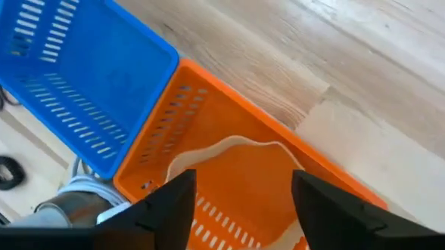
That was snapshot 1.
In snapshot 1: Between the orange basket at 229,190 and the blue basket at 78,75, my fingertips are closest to the orange basket.
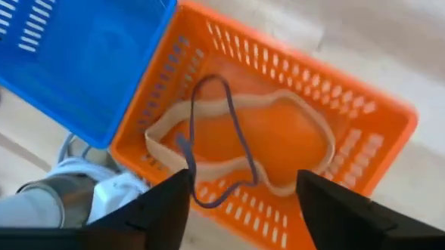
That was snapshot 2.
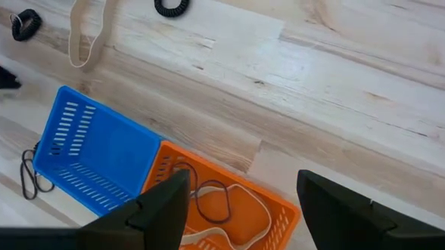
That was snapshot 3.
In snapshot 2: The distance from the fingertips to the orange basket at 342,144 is 108 mm.
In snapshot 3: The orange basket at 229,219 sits 198 mm from the gripper's fingertips.
